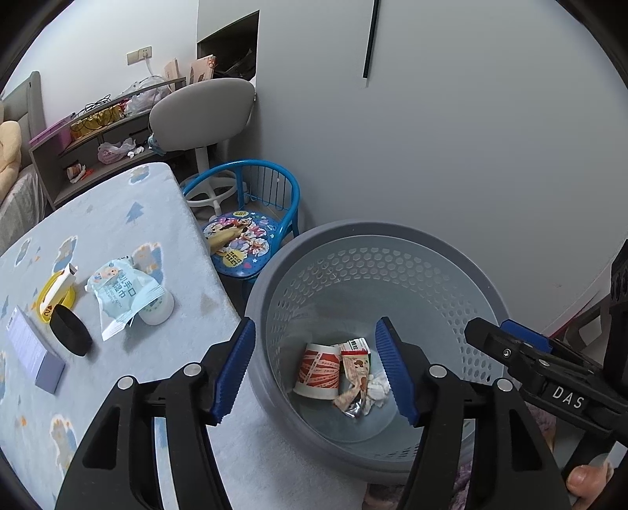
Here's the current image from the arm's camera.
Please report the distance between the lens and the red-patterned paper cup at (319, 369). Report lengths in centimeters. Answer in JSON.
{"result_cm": 32.9}

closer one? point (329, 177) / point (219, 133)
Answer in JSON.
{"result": "point (329, 177)"}

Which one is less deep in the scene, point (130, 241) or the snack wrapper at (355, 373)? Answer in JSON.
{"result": "point (130, 241)"}

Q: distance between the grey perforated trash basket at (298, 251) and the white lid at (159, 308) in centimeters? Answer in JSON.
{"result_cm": 14.5}

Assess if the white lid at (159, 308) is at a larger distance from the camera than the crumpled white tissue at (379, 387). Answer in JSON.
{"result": false}

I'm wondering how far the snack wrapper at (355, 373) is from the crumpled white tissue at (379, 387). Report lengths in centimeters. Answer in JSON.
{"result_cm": 4.7}

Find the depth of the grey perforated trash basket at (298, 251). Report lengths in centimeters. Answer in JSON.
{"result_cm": 23.4}

